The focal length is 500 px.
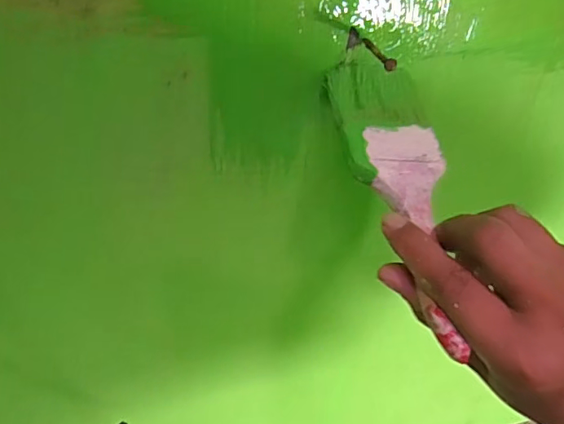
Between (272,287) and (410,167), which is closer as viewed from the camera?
(410,167)

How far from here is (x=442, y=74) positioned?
0.330 m

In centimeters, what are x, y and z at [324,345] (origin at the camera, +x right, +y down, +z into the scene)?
(4.1, 12.9, 48.8)

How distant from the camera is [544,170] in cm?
42.8

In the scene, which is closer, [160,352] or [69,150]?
[69,150]

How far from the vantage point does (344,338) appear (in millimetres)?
487

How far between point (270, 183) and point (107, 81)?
0.127 m

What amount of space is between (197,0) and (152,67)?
0.142 ft

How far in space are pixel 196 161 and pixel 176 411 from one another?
0.943 feet

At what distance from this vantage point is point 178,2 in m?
0.259

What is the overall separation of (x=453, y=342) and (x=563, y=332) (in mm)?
44

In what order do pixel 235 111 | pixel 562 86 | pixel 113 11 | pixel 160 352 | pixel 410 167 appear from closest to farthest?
pixel 113 11
pixel 410 167
pixel 235 111
pixel 562 86
pixel 160 352

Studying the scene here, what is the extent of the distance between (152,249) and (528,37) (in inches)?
11.57

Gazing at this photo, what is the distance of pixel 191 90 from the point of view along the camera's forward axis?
0.954 ft

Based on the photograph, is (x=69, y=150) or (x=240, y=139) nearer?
(x=69, y=150)

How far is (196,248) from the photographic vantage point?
360mm

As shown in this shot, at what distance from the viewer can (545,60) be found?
0.355 m

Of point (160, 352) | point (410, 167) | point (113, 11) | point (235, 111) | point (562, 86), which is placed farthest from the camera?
point (160, 352)

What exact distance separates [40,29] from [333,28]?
15.9cm

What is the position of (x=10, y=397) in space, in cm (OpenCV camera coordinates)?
(-22.2, 15.1, 41.0)

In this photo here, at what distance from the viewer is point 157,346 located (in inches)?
16.24

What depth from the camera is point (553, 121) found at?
0.397m

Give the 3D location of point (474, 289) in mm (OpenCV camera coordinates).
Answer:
(84, 33, 218)
